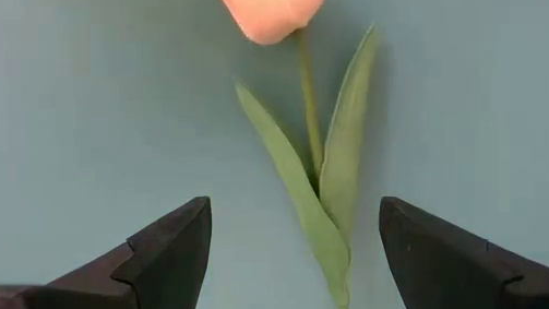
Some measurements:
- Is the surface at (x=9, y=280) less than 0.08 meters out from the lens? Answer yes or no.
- no
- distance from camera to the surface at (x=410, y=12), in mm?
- 145 millimeters
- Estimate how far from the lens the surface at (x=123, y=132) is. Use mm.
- 147 millimeters
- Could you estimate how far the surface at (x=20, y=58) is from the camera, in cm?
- 13.5 centimeters
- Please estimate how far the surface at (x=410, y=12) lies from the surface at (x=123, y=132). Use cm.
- 12.9 centimeters
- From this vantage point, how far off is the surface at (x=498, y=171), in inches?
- 6.7 inches
